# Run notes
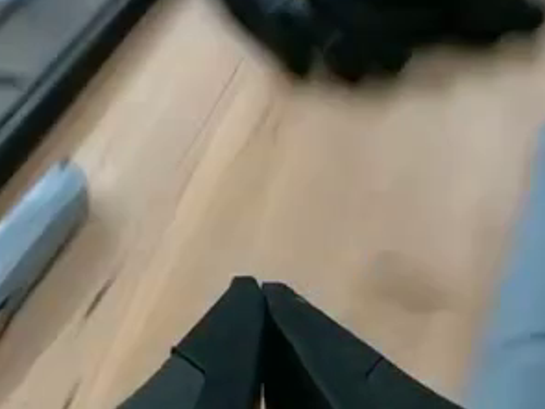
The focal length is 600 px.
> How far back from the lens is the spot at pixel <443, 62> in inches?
13.5
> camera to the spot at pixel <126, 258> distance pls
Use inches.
10.5
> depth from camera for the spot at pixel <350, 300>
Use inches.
9.4
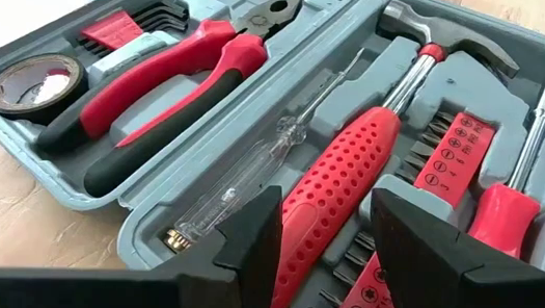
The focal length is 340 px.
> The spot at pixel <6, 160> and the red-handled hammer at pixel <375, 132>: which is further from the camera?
spot at pixel <6, 160>
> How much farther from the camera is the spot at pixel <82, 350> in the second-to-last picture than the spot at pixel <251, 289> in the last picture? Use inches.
6.5
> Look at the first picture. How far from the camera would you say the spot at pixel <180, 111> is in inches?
13.4
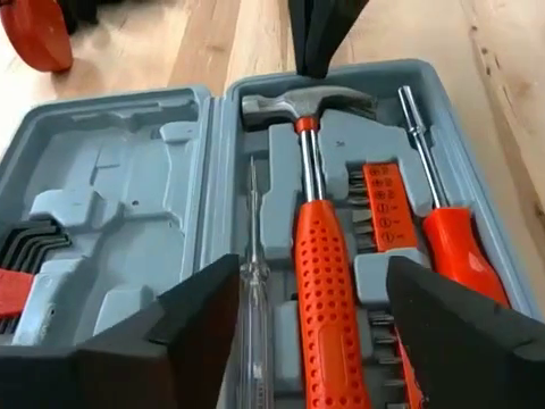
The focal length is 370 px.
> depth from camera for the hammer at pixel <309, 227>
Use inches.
6.4
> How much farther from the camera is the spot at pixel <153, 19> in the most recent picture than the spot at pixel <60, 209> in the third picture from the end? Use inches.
2.5
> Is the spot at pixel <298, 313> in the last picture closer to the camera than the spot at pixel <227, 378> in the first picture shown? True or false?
False.
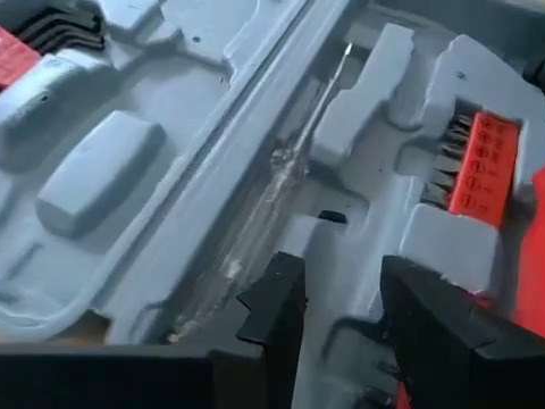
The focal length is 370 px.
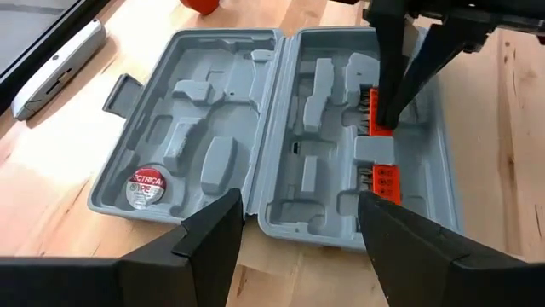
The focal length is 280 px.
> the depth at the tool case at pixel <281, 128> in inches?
8.7
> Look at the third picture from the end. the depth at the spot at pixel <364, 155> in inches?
7.3
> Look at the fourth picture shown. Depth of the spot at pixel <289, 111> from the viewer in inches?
5.1
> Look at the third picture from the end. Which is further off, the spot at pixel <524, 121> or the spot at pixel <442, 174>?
spot at pixel <524, 121>
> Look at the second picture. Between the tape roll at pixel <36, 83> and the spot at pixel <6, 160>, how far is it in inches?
1.5
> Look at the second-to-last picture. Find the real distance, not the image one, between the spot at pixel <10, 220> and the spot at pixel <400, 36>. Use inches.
6.2
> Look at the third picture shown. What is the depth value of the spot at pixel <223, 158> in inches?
7.9
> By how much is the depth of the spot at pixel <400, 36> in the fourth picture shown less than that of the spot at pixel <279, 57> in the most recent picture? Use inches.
4.2
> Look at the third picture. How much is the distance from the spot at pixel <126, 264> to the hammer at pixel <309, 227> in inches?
3.7
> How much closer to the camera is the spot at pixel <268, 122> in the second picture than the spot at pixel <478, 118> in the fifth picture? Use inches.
3.0
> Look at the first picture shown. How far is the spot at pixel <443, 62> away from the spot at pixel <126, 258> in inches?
8.1
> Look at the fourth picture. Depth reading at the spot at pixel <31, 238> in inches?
4.8
